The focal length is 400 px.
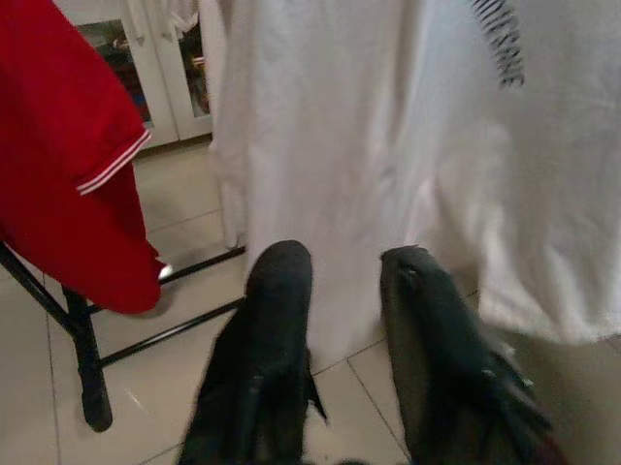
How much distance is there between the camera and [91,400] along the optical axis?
73.2cm

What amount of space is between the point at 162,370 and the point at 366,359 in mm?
425

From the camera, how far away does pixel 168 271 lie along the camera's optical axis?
0.975 metres

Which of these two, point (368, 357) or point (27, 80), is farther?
point (368, 357)

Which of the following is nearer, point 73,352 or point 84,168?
point 84,168

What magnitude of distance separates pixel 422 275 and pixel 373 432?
2.568 ft

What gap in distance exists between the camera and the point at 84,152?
15.12 inches

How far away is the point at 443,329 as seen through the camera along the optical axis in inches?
2.52

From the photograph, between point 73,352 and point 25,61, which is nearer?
point 25,61

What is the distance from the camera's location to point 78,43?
36.2cm

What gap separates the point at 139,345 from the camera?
823mm

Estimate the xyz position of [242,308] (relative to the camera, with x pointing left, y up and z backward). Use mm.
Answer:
(13, -14, -73)

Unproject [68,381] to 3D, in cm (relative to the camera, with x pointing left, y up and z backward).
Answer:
(49.2, -29.4, -78.5)

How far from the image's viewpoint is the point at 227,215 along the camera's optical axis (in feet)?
3.171

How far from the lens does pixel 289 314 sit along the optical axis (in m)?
0.069

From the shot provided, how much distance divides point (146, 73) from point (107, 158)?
79.4cm

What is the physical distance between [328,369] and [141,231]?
0.468 metres
